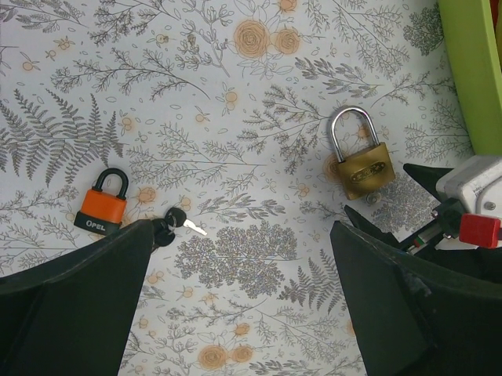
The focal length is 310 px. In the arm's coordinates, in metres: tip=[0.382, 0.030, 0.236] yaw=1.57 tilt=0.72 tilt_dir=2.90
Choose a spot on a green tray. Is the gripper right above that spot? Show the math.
Green tray: at (471, 70)
Spot straight below the gripper: (206, 172)
Error right in the picture ≈ 0.290 m
Error up in the picture ≈ 0.116 m
Picture right, in the arm's axes = (cos(yaw), sin(yaw)) = (cos(1.57), sin(1.57)) = (0.001, 1.000)
Picture up, in the arm's axes = (-sin(yaw), cos(yaw)) = (-1.000, 0.001)
Move = error right × picture right + error up × picture up = 0.290 × (0.001, 1.000) + 0.116 × (-1.000, 0.001) = (-0.116, 0.290) m
New position = tip + move = (0.382, 0.030) + (-0.116, 0.290) = (0.266, 0.320) m
Distance to move = √((-0.116)² + 0.290²) = 0.312 m
Lined up (within 0.02 m)? 0.312 ≥ 0.02, so no
